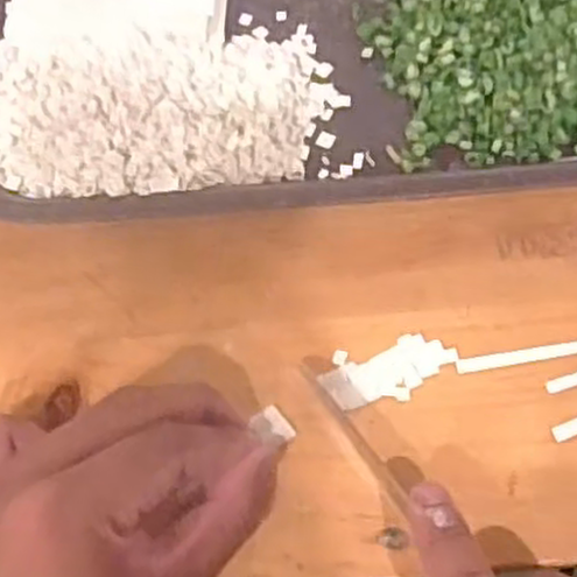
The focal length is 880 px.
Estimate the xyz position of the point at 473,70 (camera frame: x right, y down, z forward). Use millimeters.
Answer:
(81, -96, 379)

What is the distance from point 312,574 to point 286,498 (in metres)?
0.028

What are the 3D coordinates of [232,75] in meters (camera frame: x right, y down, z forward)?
(-0.024, -0.092, 0.376)

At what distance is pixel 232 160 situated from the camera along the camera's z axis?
0.365m

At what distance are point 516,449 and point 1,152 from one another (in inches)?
9.56

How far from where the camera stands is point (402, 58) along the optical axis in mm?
392

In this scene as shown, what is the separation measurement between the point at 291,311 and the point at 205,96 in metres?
0.098

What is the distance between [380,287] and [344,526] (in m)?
0.095

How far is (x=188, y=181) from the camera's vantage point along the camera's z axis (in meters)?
0.361

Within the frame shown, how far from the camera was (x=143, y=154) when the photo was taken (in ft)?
1.186

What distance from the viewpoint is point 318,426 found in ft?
1.108

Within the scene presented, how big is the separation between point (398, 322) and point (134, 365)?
0.105m

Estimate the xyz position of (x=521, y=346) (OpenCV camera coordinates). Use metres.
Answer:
(0.092, 0.023, 0.347)

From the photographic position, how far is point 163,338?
0.354 metres

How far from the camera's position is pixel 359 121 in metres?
0.387

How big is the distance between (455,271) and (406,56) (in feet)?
0.339

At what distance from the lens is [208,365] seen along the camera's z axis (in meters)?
0.347

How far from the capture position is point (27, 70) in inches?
15.18
